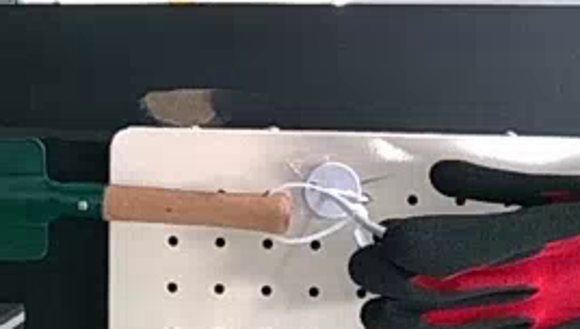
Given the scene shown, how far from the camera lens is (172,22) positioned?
324mm

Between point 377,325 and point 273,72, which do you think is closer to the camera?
point 377,325

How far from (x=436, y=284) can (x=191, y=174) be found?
15.4 centimetres

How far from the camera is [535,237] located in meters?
0.177

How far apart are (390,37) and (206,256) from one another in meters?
0.195

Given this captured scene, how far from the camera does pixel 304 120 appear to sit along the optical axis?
33.2 centimetres

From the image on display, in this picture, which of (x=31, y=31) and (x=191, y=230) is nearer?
(x=191, y=230)

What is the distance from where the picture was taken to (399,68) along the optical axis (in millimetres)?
334

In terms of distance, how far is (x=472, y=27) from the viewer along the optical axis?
0.335 metres

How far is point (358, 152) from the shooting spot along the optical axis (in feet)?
0.959

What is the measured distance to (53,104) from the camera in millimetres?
319

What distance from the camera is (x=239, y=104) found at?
32.9cm

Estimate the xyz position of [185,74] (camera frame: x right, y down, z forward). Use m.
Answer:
(-0.075, -0.064, 0.326)

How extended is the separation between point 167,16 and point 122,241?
16.0 cm

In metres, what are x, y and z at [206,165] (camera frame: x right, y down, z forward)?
(-0.051, 0.001, 0.281)

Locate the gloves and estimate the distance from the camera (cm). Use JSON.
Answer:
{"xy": [563, 262], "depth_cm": 19.9}

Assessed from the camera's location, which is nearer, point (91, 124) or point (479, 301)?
point (479, 301)

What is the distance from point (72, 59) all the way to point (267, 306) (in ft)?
0.713
